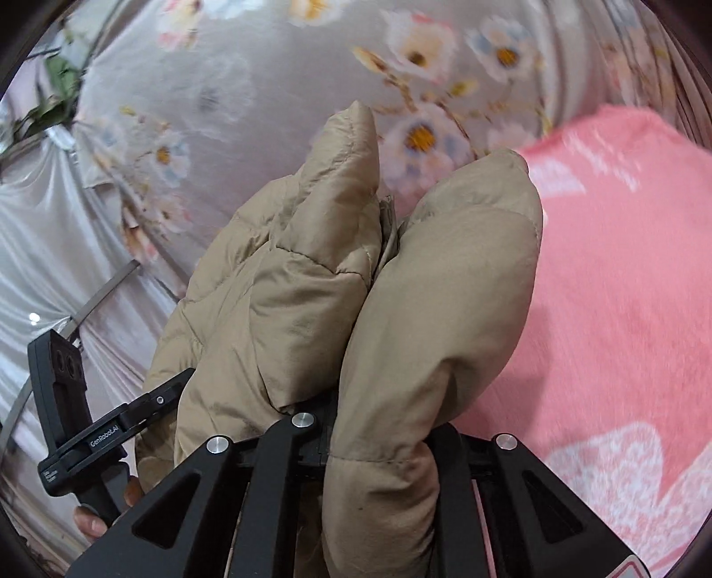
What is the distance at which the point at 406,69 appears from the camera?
1.331 feet

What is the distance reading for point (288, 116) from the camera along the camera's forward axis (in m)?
0.466

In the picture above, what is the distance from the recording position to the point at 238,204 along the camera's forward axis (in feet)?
2.098

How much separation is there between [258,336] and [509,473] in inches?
3.65

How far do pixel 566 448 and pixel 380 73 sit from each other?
63.3 centimetres

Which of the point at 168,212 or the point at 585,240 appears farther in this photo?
the point at 168,212

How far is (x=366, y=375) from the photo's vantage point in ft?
0.231

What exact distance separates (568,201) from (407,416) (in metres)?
0.458

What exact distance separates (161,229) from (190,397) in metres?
0.881

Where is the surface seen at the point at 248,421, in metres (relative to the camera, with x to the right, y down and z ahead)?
(-0.040, 0.045, 0.089)

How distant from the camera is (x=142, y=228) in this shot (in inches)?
26.63

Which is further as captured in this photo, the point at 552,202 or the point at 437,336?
the point at 552,202

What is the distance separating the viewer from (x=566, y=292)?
23.9cm

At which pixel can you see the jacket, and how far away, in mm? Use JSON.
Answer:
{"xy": [289, 303], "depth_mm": 92}

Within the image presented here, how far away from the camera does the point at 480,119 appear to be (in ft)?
1.563

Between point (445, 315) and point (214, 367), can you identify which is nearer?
point (445, 315)

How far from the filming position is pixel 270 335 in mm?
93

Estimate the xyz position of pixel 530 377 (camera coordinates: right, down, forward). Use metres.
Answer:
(0.158, 0.072, 0.209)

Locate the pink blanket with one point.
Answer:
(623,289)
